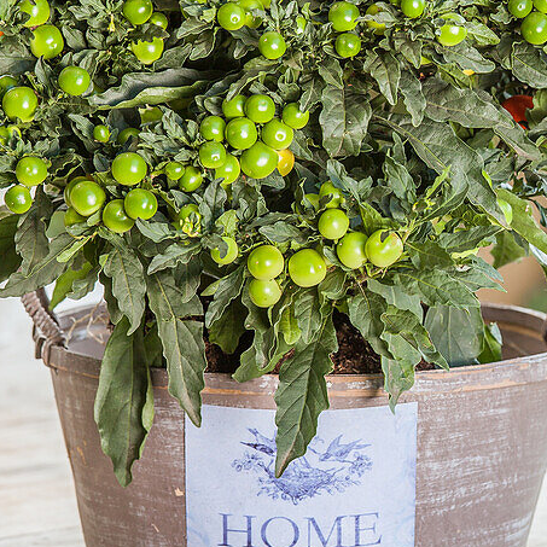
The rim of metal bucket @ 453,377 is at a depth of 81.6 cm.
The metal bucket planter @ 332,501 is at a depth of 81.7 cm.
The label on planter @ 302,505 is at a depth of 81.6 cm.
